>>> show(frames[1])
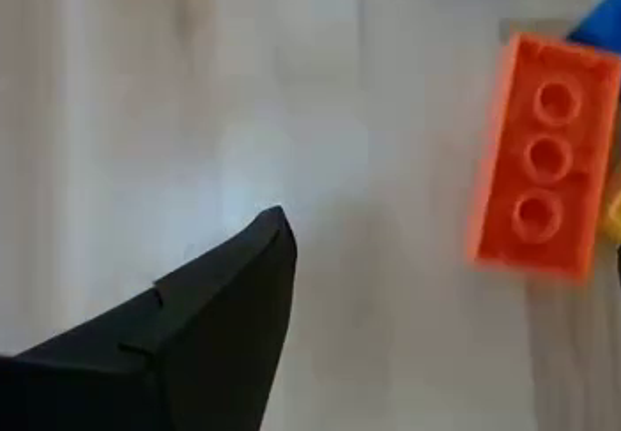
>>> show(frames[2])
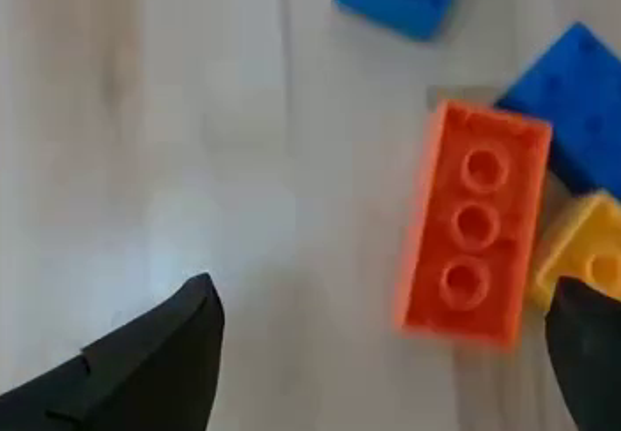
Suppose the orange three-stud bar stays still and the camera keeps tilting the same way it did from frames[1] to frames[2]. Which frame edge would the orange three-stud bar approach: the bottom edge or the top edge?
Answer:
the bottom edge
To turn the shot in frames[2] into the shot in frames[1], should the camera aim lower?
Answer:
yes
